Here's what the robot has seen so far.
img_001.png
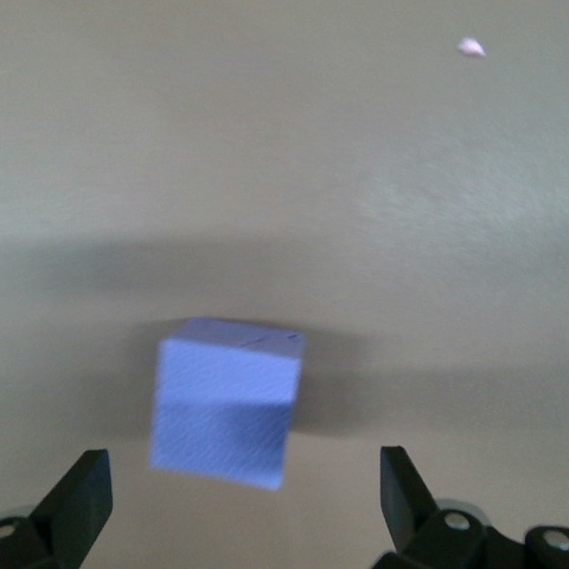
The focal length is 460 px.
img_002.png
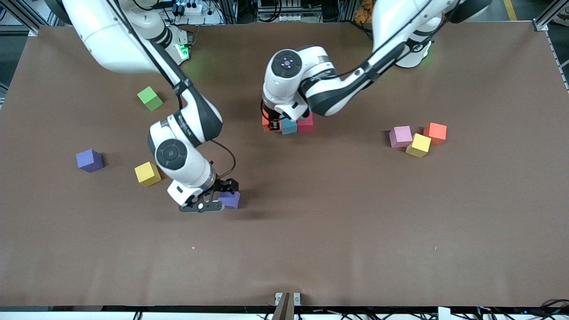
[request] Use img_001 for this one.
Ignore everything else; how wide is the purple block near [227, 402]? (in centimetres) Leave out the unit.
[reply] 6.0
